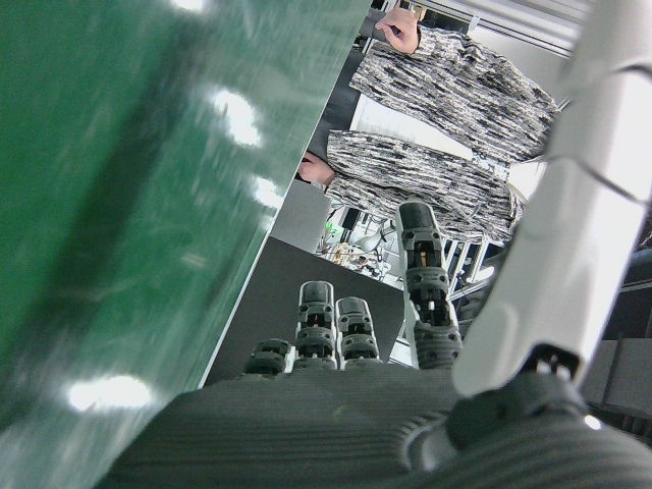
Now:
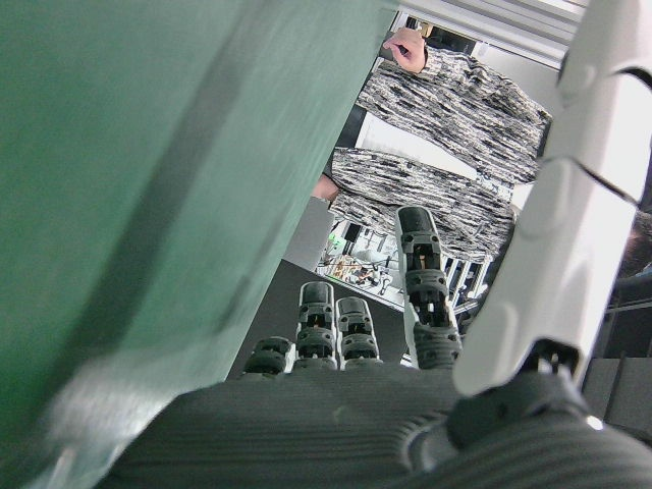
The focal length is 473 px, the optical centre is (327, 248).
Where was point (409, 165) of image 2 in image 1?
[404, 147]
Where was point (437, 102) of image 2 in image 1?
[431, 82]
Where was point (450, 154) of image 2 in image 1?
[445, 134]
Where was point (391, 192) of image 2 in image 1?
[387, 174]
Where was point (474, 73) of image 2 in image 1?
[468, 52]
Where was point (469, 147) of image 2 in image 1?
[464, 127]
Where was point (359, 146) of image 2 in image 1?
[353, 128]
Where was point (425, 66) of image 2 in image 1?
[418, 46]
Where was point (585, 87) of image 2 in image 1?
moved
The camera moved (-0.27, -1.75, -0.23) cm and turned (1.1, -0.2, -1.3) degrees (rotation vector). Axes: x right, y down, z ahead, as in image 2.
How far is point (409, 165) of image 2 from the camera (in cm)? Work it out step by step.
Same point in image 1: (404, 147)
Lens distortion: small
Corrected for the turn = (404, 147) rotated by (-1.1, 0.2, 1.3) degrees = (408, 158)
Parallax in y = 158 - 165 = -7 px, too small to triangulate
Depth by eye ≈ 122.6 cm
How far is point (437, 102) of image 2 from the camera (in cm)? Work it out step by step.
Same point in image 1: (431, 82)
Lens distortion: small
Corrected for the turn = (431, 82) rotated by (-1.1, 0.2, 1.3) degrees = (436, 94)
Parallax in y = 94 - 102 = -8 px, too small to triangulate
Depth by eye ≈ 119.1 cm
